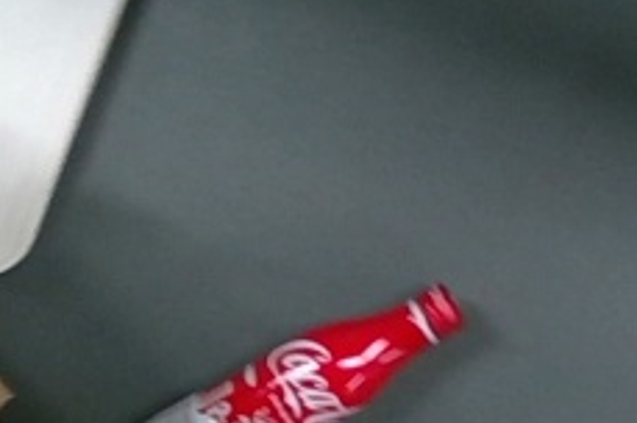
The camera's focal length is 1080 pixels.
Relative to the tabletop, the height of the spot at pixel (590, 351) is 0 millimetres.
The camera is 637 millimetres above the tabletop.
